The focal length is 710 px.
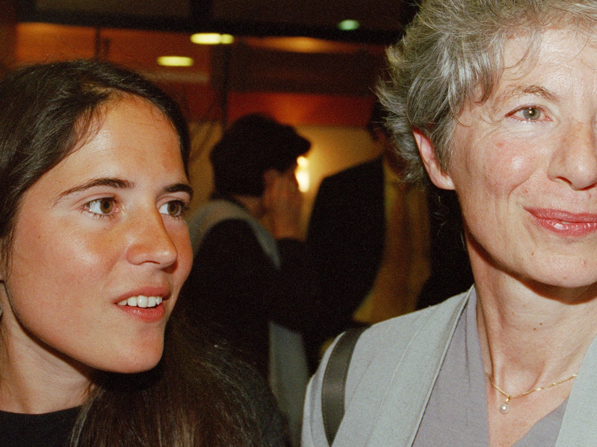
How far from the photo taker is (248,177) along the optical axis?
3.18 m

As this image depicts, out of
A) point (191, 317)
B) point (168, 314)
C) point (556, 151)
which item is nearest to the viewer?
point (556, 151)

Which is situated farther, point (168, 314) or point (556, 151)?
point (168, 314)

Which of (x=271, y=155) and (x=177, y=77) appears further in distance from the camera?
(x=177, y=77)

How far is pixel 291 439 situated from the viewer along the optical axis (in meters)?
3.13

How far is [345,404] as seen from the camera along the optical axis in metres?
1.64

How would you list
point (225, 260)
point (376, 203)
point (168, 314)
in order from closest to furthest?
point (168, 314)
point (225, 260)
point (376, 203)

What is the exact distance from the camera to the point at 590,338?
1.39 metres

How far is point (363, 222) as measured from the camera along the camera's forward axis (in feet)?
11.8

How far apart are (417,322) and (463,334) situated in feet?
0.41

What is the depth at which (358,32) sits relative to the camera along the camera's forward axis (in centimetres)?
443

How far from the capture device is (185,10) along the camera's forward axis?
439 cm

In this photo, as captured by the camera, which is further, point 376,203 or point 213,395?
point 376,203

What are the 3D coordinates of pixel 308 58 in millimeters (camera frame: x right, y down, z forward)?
(68, -1067, 4614)

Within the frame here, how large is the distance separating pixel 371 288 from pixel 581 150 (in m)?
2.43

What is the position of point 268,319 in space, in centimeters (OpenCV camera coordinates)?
(-13, 42, 309)

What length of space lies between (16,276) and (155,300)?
0.29m

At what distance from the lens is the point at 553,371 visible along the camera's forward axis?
1.41 metres

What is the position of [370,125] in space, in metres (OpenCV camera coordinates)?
(0.36, -0.50, 3.56)

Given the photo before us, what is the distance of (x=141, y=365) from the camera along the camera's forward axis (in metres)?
1.45

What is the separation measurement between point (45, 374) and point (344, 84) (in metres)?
3.52

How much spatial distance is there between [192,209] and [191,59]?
1.12 m

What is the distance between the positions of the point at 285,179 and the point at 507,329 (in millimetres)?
1940
